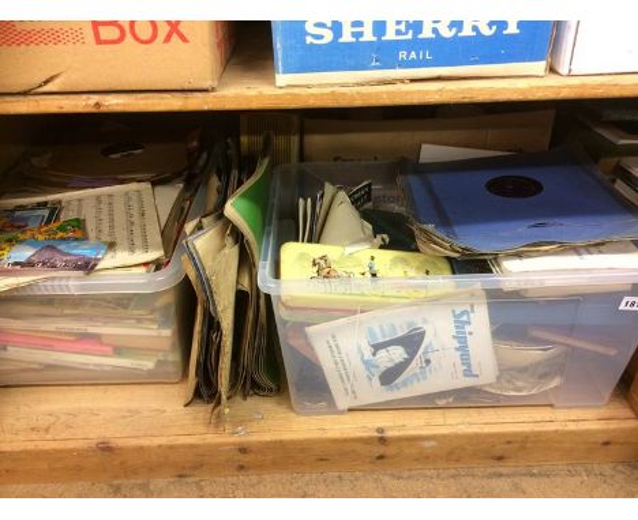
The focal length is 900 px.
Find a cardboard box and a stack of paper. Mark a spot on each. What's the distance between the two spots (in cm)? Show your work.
Cardboard box: at (406, 51), depth ≈ 89.1 cm
Stack of paper: at (231, 286), depth ≈ 100.2 cm
Gap in the image plane ≈ 30.2 cm
Depth gap = 100.2 - 89.1 = 11.1 cm
Total distance = √(gap in the image plane² + depth gap²) = √(30.2² + 11.1²) = 32.2 cm
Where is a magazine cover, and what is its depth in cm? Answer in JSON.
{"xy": [406, 351], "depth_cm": 101.9}
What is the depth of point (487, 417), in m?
1.073
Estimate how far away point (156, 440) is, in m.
1.054
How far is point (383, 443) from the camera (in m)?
1.060
